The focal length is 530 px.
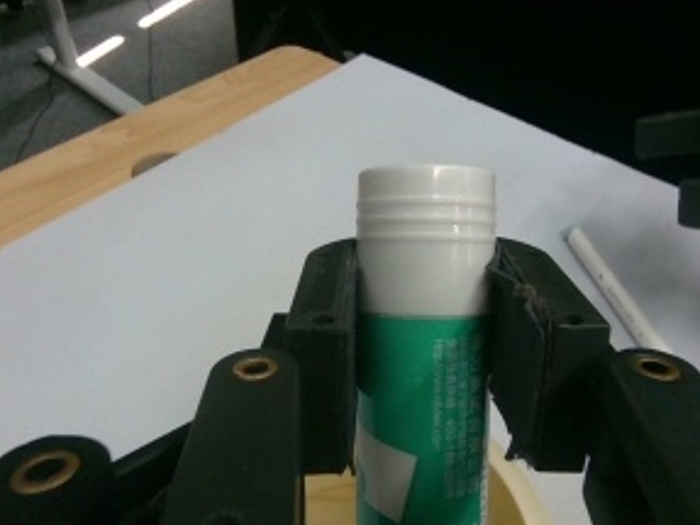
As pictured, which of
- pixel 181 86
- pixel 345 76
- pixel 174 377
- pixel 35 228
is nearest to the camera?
pixel 174 377

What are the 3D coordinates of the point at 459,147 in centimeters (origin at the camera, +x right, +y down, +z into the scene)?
(9.4, -9.8, 44.9)

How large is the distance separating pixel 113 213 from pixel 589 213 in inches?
13.57

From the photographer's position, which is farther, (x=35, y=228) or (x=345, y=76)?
(x=345, y=76)

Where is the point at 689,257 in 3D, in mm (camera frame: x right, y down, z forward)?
(251, -4, 378)

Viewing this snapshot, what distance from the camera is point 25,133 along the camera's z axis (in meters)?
1.450

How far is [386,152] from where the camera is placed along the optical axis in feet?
1.422

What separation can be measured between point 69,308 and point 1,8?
2.043 metres

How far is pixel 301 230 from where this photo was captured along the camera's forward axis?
14.22 inches

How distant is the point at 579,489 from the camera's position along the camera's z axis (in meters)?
0.251

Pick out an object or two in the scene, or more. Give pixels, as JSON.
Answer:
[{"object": "white screw cap", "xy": [425, 250]}]

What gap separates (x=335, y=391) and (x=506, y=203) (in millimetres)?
356

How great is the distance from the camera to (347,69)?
526 mm

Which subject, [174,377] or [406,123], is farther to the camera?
[406,123]

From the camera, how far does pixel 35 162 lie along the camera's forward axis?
0.418m

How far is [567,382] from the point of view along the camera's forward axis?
0.237 feet

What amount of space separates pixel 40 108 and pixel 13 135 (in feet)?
0.449

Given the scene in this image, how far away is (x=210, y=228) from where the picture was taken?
355 mm
